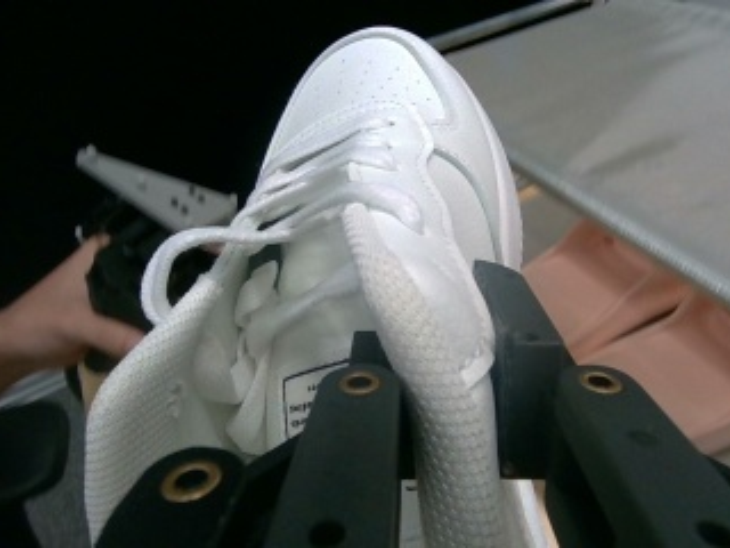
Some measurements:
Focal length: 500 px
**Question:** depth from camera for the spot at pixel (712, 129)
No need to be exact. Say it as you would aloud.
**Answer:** Twenty-six centimetres

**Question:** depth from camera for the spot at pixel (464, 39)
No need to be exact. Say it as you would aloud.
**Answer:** Forty centimetres

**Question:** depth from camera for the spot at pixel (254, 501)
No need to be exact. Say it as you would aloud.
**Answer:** Six centimetres

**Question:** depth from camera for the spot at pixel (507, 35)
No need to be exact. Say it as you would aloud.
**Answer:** Forty centimetres

